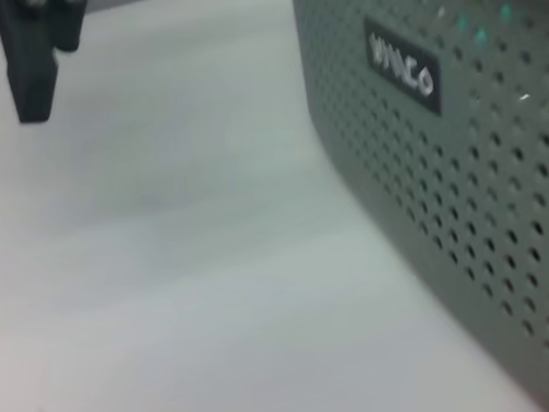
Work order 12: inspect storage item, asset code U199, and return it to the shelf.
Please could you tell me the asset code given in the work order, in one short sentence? The asset code is U199.
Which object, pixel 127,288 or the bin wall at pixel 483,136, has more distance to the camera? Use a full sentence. Of pixel 127,288 and the bin wall at pixel 483,136, the more distant from the viewpoint is pixel 127,288.
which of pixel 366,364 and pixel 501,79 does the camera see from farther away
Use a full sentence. When pixel 366,364 and pixel 501,79 are compared by camera distance, the farther is pixel 366,364.
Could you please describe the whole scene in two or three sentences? A grey panel covered in small holes, with a dark label bearing pale lettering, stands on the right of the photo. A smooth, pale surface fills most of the rest of the view. A black part, probably one of the gripper's fingers, shows at the top left, and the picture is somewhat blurry.
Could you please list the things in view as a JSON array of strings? ["grey perforated panel", "dark label with pale lettering", "white surface", "black gripper part"]
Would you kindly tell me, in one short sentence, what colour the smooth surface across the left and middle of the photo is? The smooth surface is white.
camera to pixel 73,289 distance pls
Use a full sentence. The camera sees pixel 73,289 at a depth of 35.5 cm.
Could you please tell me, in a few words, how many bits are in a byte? Eight bits.
